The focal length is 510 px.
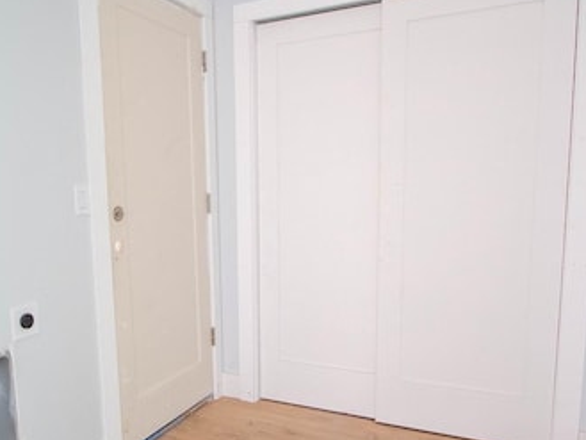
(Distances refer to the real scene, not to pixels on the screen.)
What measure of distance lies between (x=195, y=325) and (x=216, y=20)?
1608 mm

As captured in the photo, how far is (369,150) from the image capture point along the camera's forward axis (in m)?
2.58

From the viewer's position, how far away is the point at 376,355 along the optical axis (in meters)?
2.58

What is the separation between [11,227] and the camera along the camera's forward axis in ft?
5.22

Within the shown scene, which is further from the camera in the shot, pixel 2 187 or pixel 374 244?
pixel 374 244

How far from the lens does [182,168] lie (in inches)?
98.6

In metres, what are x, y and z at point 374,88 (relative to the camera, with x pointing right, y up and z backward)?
(0.36, 0.62, -2.55)

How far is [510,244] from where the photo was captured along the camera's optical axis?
2.36 metres

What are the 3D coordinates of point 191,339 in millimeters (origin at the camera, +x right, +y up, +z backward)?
(-542, -629, -2595)

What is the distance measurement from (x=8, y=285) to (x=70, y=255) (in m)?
0.29

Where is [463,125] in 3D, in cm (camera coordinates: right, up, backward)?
(72, 40, -239)

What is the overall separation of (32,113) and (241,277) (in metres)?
1.42

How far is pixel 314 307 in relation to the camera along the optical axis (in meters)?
2.73

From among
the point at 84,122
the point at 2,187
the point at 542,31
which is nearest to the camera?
the point at 2,187

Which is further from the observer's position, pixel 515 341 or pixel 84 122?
pixel 515 341

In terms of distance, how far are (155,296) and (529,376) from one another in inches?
66.7

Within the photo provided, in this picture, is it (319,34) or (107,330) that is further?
(319,34)

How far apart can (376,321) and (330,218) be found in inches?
22.2

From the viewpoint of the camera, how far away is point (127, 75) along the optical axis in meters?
2.14

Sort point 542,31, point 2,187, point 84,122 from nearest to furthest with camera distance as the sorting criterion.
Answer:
point 2,187 → point 84,122 → point 542,31

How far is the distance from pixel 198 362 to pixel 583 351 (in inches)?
69.0

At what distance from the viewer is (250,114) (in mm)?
2695

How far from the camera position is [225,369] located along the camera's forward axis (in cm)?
285
